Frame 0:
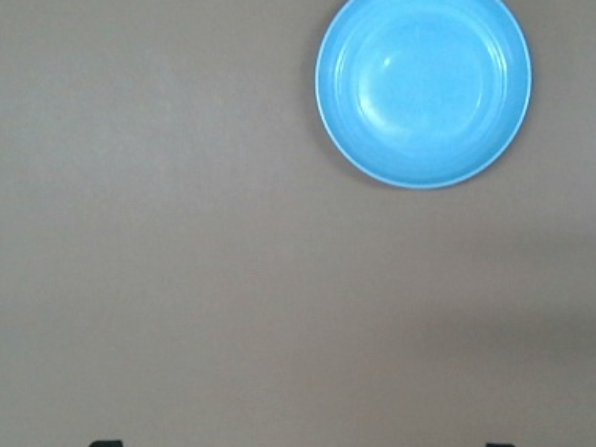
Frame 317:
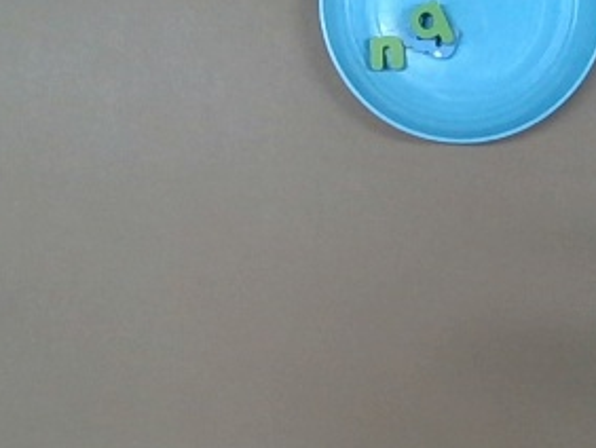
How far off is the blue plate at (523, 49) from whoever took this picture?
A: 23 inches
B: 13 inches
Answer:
A
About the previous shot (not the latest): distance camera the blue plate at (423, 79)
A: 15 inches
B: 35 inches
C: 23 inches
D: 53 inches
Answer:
C
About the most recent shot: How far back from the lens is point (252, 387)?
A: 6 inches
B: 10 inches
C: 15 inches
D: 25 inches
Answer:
D
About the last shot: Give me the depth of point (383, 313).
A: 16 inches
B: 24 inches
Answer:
B
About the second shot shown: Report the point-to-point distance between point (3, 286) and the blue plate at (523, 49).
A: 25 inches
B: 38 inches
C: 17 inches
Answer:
C
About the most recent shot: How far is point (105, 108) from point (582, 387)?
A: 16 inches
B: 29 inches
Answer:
A
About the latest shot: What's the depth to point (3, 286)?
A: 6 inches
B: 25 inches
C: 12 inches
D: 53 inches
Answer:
B
